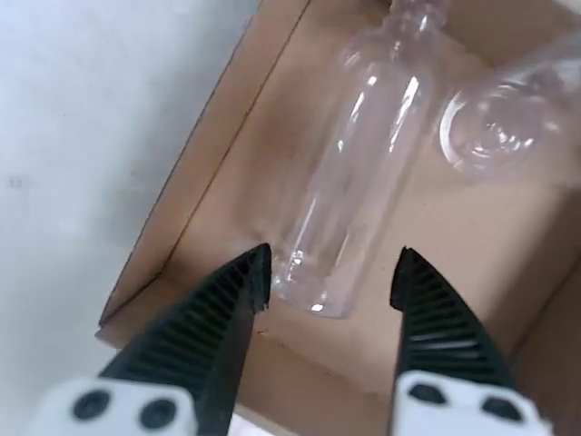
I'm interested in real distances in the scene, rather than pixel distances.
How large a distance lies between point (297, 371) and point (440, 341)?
81mm

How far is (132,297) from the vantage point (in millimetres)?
144

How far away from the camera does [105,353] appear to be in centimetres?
18.0

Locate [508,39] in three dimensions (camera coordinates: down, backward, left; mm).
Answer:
(-63, -145, -75)

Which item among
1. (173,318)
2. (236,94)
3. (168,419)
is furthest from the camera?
(236,94)

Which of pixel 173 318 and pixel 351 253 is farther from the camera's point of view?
pixel 351 253

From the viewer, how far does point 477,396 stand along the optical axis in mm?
76

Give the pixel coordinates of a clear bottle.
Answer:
(353,192)

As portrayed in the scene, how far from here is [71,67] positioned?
0.556ft

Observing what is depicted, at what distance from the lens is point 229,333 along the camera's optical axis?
9.9 centimetres

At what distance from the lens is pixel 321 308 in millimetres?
174

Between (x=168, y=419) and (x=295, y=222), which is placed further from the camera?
(x=295, y=222)

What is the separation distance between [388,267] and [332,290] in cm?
2.6

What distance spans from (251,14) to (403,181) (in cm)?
9.3

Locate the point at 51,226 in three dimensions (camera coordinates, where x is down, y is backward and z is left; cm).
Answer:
(0.4, -17.5, 10.5)

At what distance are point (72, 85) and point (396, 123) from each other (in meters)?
0.135

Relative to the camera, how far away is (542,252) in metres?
0.172

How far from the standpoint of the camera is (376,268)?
17.3 cm
